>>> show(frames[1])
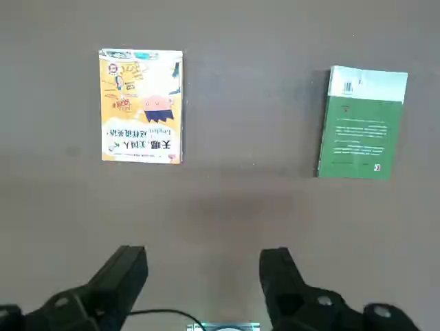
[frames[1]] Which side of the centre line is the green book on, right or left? Right
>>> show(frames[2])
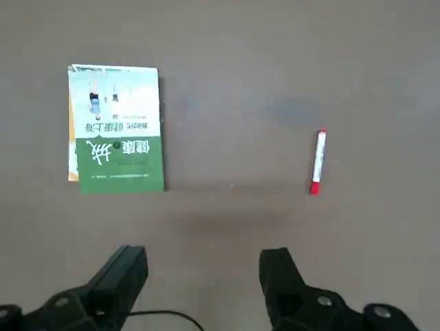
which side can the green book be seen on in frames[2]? Left
